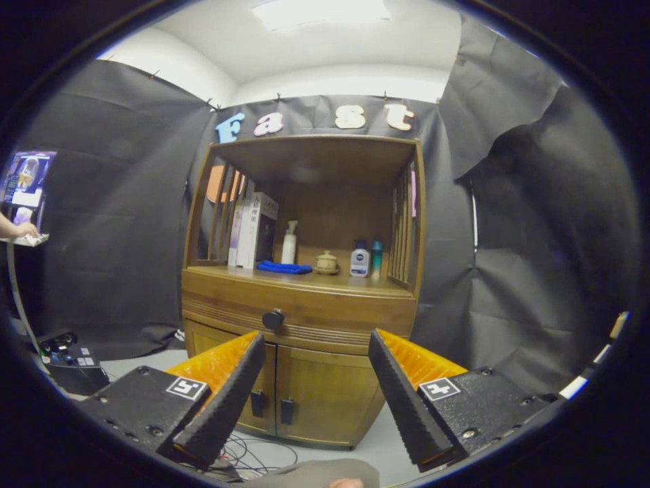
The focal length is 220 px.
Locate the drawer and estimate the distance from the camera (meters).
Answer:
(298, 314), 0.414 meters

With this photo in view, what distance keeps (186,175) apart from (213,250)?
97.9cm

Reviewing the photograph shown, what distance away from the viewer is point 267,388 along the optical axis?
16.30 inches

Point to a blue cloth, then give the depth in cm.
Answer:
(285, 267), 65.3 cm

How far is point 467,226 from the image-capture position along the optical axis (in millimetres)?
881

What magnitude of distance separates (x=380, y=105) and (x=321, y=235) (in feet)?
3.675

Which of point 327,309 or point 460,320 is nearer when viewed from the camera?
point 327,309

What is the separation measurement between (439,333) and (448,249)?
46.7 cm

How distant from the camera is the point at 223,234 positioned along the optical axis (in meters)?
0.635

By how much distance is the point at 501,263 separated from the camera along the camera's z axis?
668 mm

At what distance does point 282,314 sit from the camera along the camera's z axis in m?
0.416

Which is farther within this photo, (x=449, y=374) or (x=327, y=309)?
(x=327, y=309)

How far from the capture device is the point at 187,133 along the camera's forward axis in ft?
3.569

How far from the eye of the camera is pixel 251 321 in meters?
0.425

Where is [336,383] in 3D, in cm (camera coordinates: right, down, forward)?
(2.7, 35.6, 39.1)

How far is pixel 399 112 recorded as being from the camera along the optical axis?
3.522 ft

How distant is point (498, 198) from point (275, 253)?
0.984m

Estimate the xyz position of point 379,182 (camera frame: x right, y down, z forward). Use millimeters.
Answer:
(188, -243, 710)

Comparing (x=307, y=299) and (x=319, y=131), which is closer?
(x=307, y=299)
